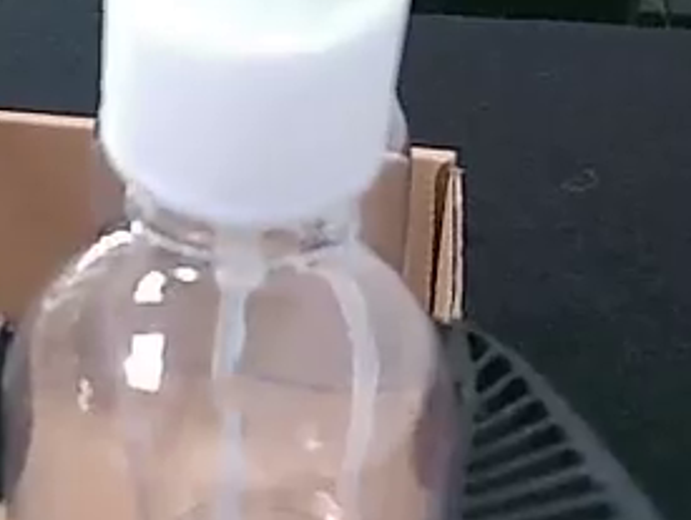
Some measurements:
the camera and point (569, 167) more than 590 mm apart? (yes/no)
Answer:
No
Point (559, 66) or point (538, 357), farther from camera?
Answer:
point (559, 66)
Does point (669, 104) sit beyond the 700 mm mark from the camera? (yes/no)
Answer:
No
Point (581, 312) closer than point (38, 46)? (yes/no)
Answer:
Yes
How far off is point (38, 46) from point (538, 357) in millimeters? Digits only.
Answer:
195
